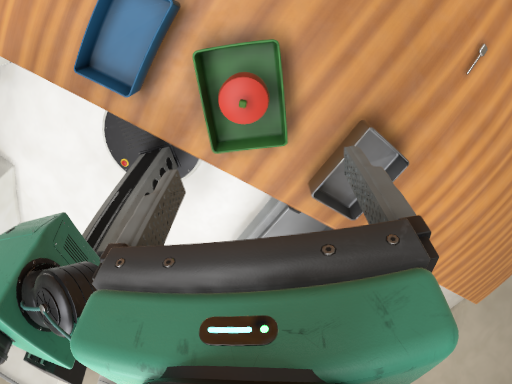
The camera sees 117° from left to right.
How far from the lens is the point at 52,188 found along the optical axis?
164.0 cm

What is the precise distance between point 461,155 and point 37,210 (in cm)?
296.9

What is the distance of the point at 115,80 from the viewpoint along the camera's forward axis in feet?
1.323

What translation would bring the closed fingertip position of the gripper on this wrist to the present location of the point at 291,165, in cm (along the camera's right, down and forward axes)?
(7.2, -4.2, 36.3)

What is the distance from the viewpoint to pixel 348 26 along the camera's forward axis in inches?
14.16

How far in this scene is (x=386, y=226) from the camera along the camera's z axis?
73 millimetres

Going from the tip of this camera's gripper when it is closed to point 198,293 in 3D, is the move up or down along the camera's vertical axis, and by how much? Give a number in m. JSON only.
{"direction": "down", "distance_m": 0.044}

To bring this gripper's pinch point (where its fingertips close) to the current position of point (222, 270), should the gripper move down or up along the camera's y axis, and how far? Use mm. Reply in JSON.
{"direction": "down", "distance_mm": 37}

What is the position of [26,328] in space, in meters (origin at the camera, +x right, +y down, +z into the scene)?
(-0.380, 0.226, 0.246)

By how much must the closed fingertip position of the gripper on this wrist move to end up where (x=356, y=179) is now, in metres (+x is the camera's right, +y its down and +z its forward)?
(0.054, 0.007, -0.030)

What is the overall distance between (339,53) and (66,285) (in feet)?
1.883

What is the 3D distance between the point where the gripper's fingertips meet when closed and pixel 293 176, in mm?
387

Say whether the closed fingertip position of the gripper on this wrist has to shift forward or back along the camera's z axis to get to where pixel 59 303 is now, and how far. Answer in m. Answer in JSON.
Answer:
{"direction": "forward", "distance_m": 0.079}

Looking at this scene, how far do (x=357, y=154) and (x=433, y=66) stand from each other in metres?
0.460

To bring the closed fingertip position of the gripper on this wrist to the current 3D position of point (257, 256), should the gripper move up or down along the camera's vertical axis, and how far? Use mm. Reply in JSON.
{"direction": "down", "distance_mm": 34}

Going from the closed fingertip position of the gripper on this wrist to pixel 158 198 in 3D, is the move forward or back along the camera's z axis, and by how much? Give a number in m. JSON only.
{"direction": "back", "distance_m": 0.027}

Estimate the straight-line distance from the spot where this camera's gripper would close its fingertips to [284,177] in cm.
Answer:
38.5

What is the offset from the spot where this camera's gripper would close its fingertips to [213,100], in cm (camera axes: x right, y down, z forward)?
(-8.2, -15.6, 27.8)

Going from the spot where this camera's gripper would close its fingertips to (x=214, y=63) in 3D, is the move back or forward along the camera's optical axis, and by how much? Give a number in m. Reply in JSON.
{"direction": "forward", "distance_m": 0.237}

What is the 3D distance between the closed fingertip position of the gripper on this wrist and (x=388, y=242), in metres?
0.108
